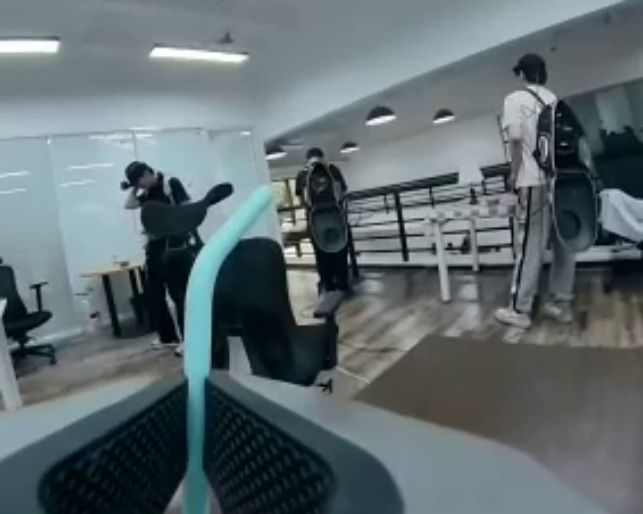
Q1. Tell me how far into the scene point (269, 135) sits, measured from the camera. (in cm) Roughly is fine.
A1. 489 cm

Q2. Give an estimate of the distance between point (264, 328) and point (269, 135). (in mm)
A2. 4247 mm

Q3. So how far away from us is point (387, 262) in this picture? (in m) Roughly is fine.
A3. 4.34 m

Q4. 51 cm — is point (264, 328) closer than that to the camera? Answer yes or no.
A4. no

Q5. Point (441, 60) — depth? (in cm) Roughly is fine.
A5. 305 cm

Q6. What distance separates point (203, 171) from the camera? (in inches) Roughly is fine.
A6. 167 in

